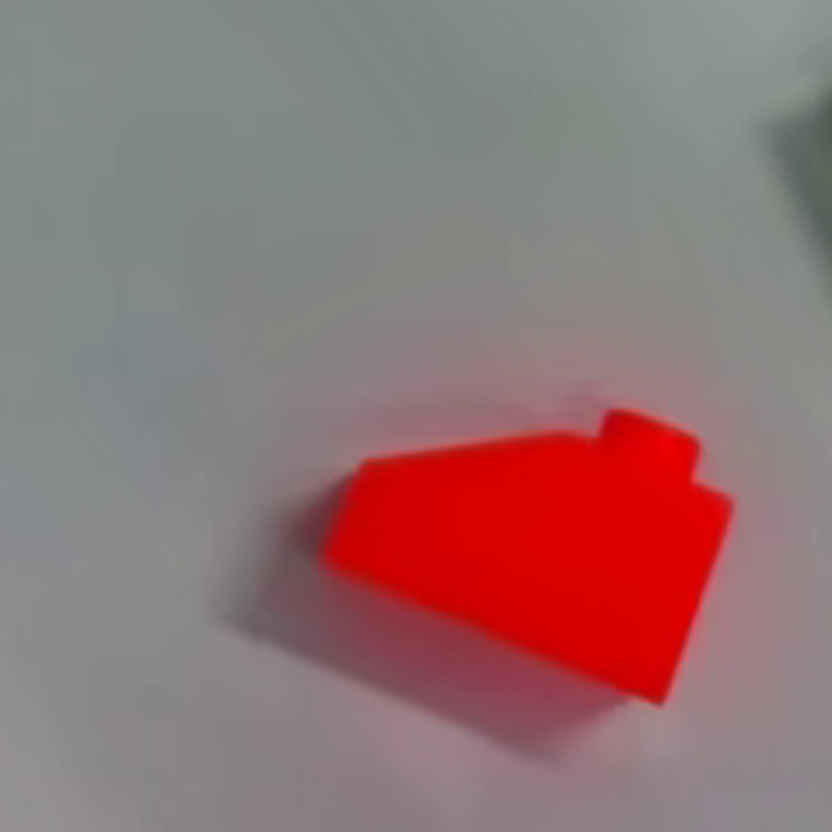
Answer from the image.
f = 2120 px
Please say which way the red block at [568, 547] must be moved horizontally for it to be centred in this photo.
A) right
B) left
B)
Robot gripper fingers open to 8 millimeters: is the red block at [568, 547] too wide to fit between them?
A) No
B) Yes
B)
